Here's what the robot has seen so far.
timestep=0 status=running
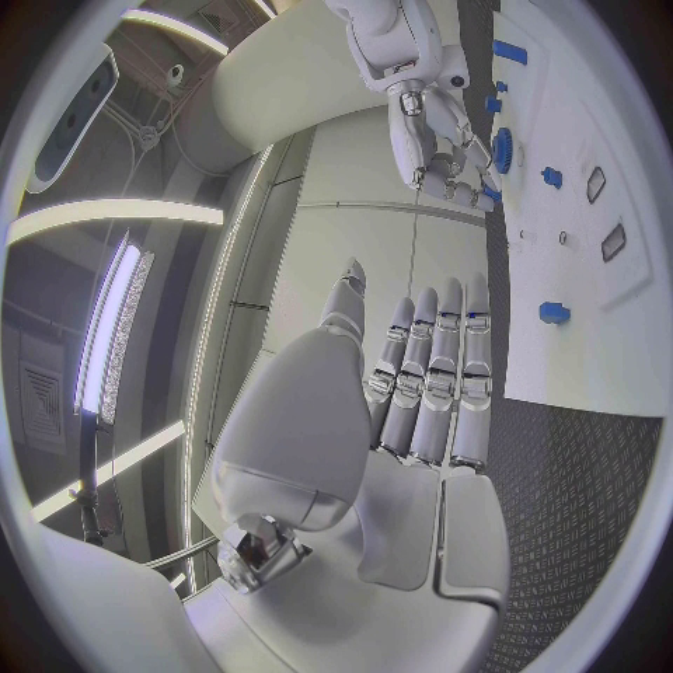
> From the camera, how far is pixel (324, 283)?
about 1.26 m
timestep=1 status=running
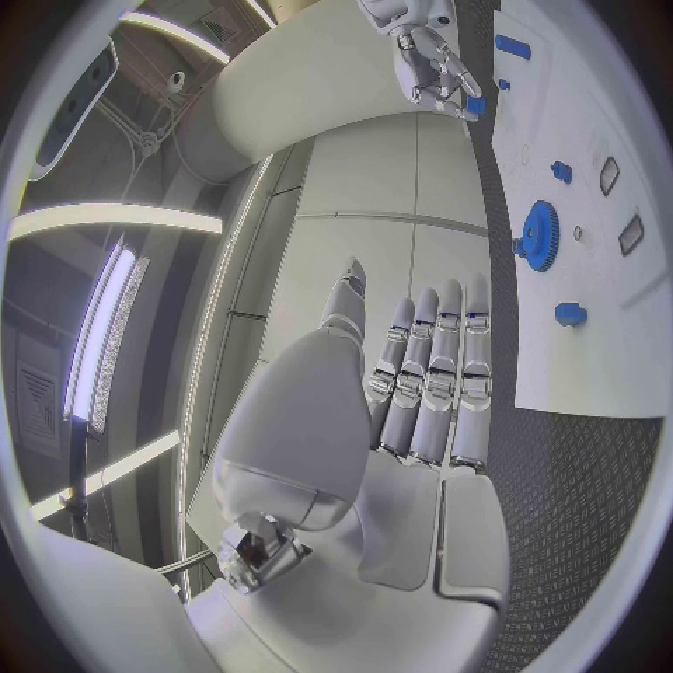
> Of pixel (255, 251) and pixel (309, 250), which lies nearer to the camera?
pixel (309, 250)
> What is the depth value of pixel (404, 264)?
about 1.06 m
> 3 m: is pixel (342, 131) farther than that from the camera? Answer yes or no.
no
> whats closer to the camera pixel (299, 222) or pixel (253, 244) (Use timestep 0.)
pixel (299, 222)
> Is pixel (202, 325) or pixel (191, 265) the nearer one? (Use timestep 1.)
pixel (202, 325)
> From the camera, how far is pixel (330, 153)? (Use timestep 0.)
about 1.38 m
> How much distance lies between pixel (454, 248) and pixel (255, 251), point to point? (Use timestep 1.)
about 2.20 m
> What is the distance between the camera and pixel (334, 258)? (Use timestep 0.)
about 1.25 m
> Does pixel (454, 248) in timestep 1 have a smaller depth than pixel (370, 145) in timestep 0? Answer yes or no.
yes
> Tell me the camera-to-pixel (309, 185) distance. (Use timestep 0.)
about 1.43 m
